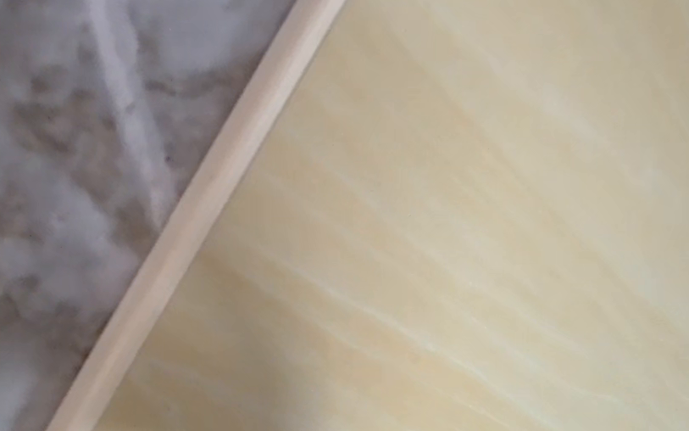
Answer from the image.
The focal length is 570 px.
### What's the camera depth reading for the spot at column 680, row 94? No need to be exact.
about 18 cm

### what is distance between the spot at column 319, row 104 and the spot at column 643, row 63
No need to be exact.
about 9 cm

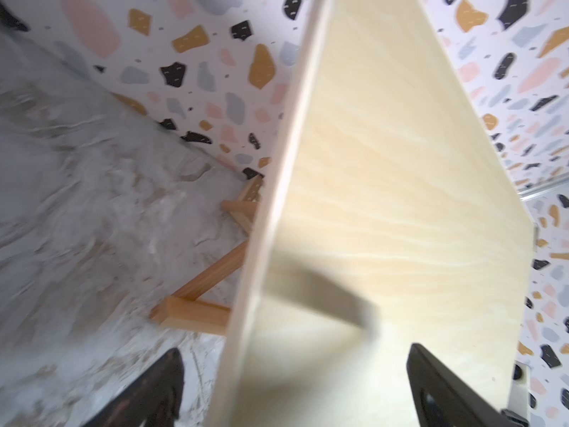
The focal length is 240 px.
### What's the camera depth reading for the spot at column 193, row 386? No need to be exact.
about 31 cm

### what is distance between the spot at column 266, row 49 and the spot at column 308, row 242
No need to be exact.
about 35 cm

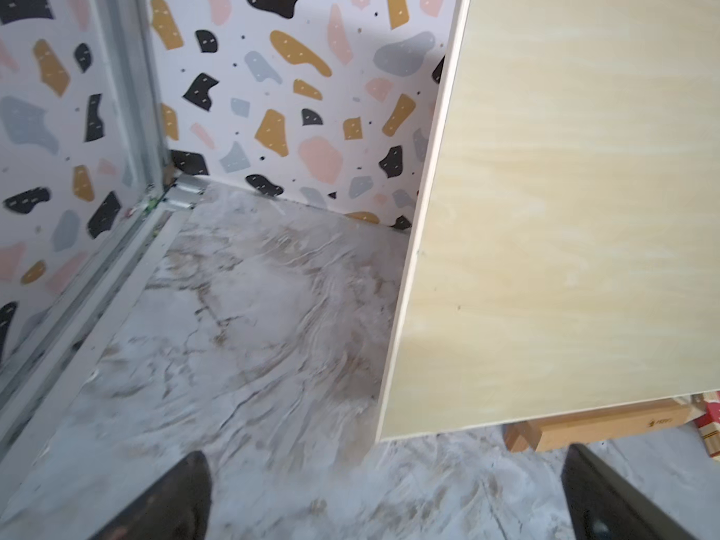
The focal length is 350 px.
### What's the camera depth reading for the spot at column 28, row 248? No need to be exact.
about 33 cm

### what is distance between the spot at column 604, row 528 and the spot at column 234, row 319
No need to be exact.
about 32 cm

